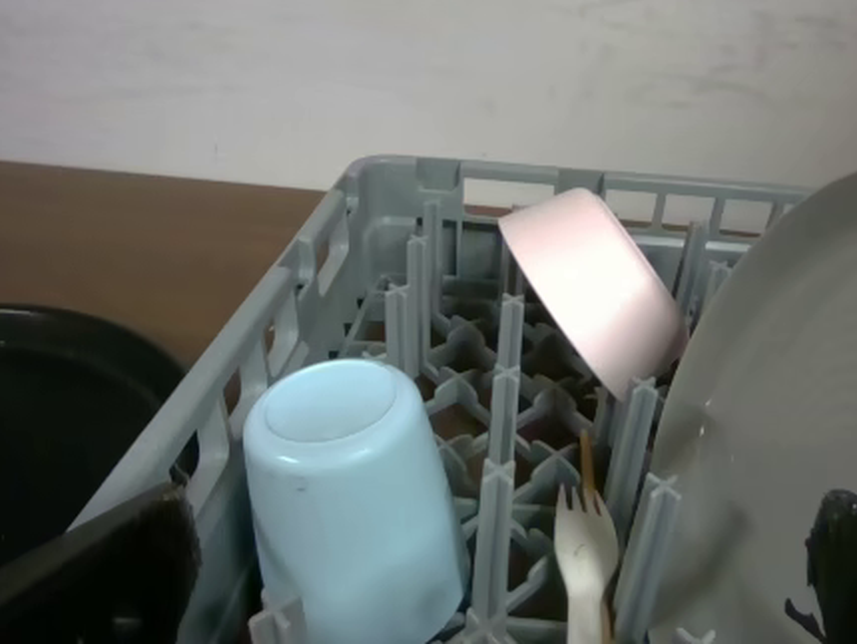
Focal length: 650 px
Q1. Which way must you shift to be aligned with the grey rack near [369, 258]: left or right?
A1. left

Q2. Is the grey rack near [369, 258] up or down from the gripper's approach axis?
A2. down

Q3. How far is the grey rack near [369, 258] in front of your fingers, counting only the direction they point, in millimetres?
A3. 325

